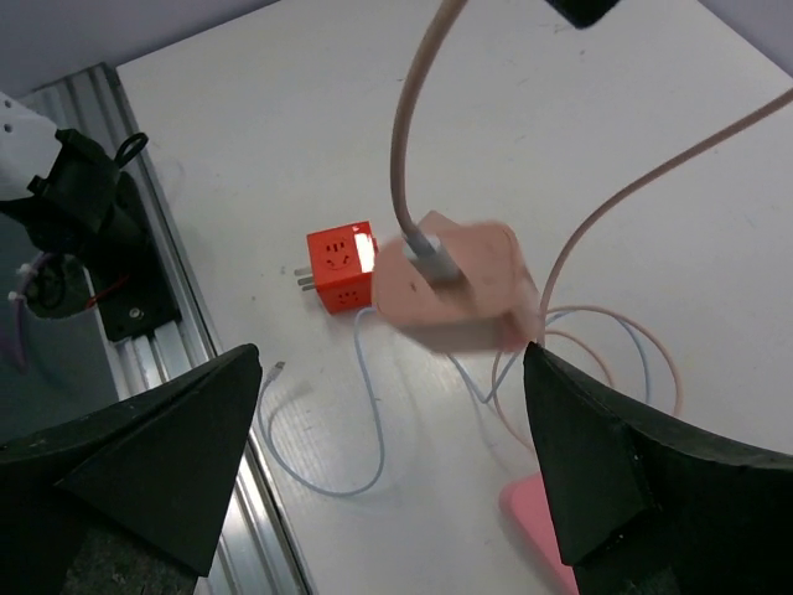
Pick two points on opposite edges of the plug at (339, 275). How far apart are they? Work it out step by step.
Physical size ≈ 7.5 cm
Edges: (329, 230), (347, 308)
Size in the image = sqrt((347 - 329)^2 + (308 - 230)^2) = 80 px
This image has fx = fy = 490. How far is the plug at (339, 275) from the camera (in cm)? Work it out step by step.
Depth = focal length * physical size / size in the image = 490 * 7.5 / 80 = 45.9 cm
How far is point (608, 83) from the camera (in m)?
0.56
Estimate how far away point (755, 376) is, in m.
0.42
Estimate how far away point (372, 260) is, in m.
0.42
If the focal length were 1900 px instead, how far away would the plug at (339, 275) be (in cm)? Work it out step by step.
Depth = focal length * physical size / size in the image = 1900 * 7.5 / 80 = 178.1 cm
